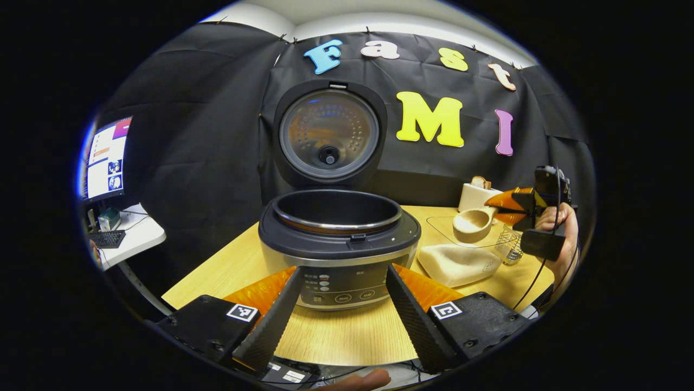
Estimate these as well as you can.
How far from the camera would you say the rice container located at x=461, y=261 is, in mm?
250 mm.

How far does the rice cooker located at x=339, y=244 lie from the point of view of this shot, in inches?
6.0 in.

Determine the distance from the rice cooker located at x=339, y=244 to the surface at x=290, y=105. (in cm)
26.9 cm.

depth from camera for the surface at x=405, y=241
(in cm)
16.1 cm.

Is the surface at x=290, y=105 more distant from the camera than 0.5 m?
Nope.

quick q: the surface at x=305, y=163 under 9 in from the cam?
Nope.

